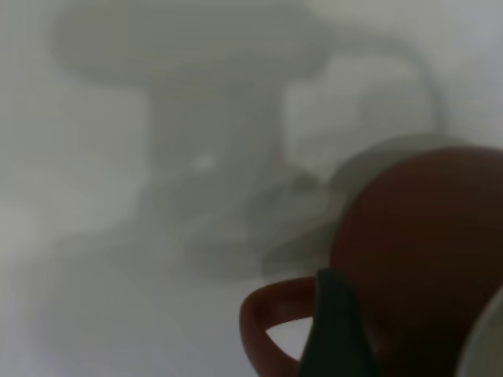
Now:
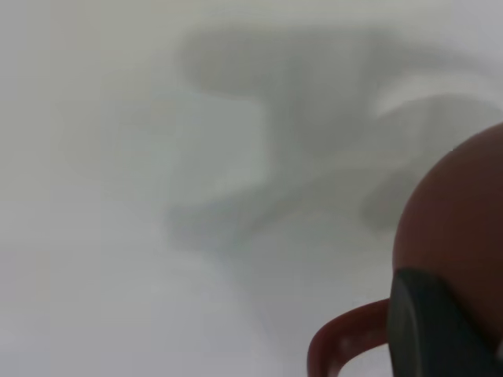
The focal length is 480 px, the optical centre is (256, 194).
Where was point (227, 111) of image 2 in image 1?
out of view
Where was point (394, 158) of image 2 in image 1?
out of view
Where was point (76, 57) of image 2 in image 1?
out of view
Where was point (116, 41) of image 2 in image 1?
out of view
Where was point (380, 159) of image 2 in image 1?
out of view
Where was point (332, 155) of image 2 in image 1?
out of view
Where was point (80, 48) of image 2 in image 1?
out of view
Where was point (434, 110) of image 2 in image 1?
out of view
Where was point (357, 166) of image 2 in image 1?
out of view
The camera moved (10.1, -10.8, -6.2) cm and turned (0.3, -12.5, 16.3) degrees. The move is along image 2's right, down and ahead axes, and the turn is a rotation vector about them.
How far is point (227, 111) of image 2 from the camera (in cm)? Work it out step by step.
In image 1: out of view, so can't triangulate
Depth by eye ≈ 22.4 cm
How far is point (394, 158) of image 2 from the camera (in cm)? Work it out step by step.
In image 1: out of view, so can't triangulate
Depth by eye ≈ 22.6 cm
